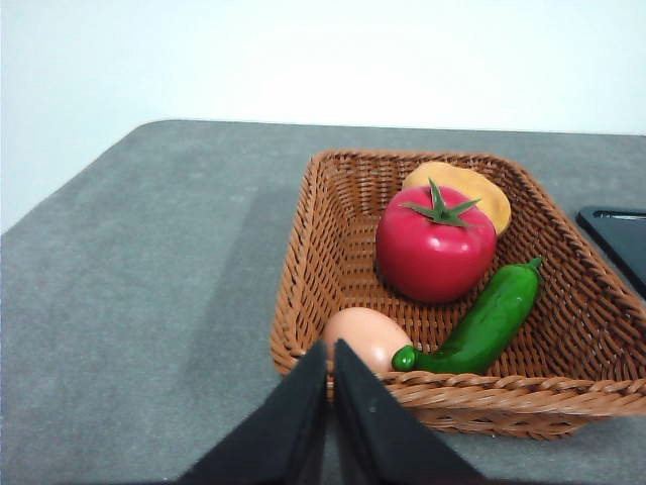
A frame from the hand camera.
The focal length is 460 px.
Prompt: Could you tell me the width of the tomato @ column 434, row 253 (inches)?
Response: 3.0 in

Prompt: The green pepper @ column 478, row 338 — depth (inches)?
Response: 10.6 in

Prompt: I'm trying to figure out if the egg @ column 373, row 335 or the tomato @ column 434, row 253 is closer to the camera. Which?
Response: the egg

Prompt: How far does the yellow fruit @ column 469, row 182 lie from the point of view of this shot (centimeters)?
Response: 37.7 cm

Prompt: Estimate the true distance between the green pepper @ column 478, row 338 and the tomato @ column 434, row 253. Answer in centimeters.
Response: 5.8 cm

